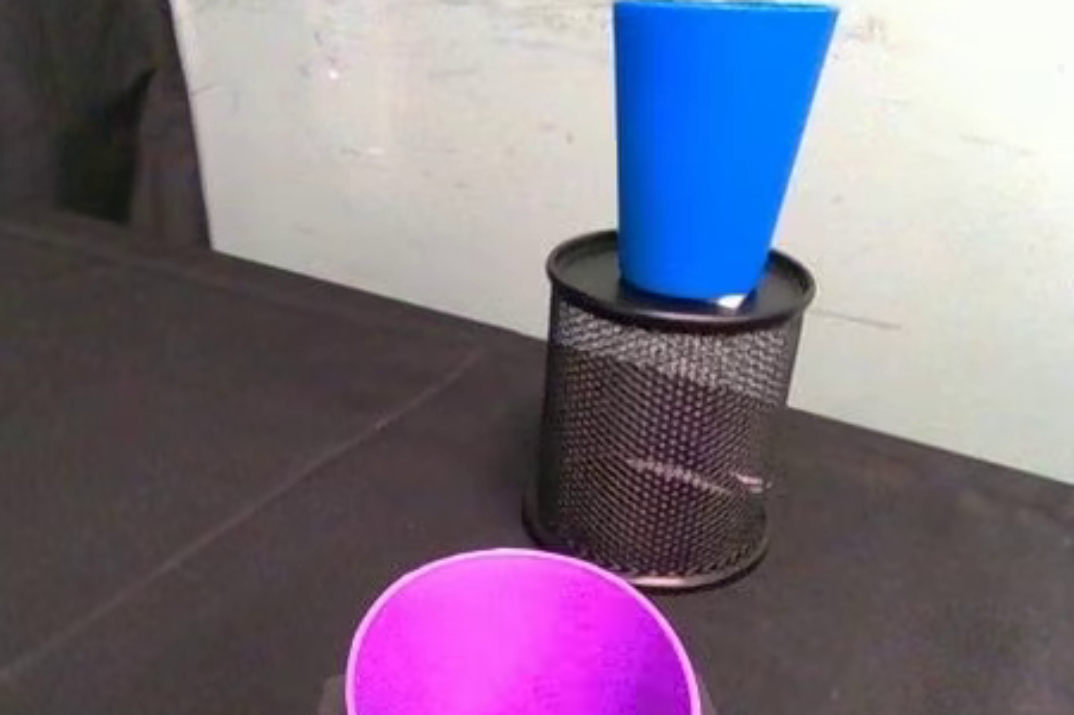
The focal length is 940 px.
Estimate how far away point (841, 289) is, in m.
0.67
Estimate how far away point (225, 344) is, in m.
0.49
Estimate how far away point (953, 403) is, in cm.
65.5
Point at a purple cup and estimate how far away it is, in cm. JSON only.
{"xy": [522, 694], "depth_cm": 16.9}
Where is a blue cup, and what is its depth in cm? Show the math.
Pixel: (717, 75)
Edge pixels: (726, 1), (726, 296)
Size in pixels = 296 - 1 = 295 px
Real size ≈ 8.5 cm
Depth = focal length * real size / size in pixels = 940 * 8.5 / 295 = 27.1 cm
